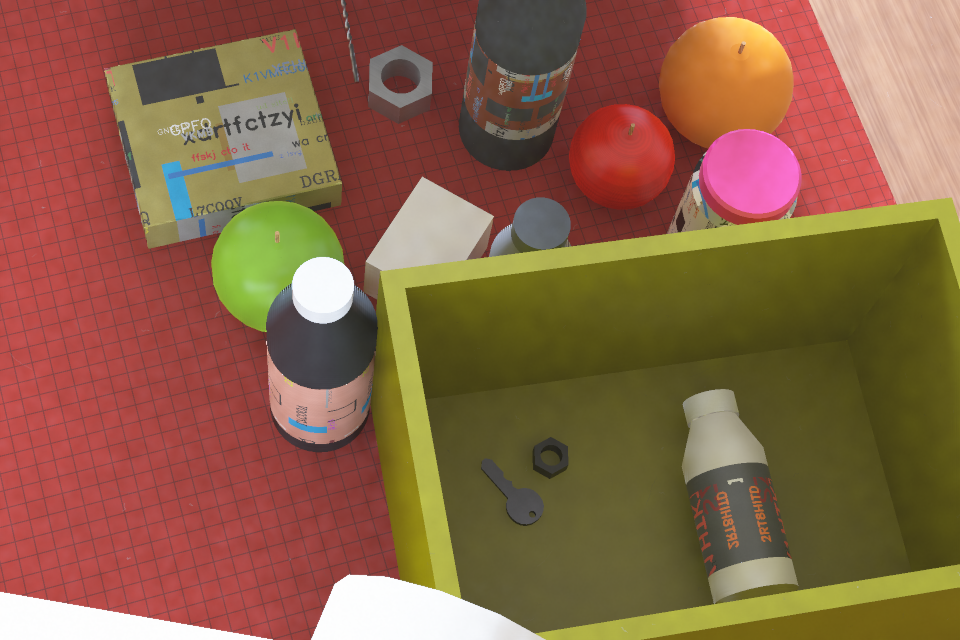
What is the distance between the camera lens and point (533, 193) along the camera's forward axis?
1095mm

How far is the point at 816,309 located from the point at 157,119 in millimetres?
401

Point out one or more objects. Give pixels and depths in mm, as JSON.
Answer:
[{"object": "nut", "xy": [403, 67], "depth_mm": 1109}]

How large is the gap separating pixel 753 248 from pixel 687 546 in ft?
0.641

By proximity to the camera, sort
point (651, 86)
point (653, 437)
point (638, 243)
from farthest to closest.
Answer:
point (651, 86) > point (653, 437) > point (638, 243)

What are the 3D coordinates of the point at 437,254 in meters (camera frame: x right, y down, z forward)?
(-0.024, -0.038, 1.025)

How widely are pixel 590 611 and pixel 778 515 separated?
0.117 meters

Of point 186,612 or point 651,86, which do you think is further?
point 651,86

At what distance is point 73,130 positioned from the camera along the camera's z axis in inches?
42.64

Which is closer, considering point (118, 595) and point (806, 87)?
point (118, 595)

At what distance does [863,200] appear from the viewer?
111.4 centimetres

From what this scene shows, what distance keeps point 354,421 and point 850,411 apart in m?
0.295

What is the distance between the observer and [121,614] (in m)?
0.702

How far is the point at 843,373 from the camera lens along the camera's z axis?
1.064 meters

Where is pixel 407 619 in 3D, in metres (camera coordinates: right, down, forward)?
(-0.025, 0.102, 0.608)

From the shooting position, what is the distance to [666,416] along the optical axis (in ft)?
3.422

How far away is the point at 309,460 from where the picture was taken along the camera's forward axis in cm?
101.6

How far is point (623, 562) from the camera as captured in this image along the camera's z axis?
1.006 metres
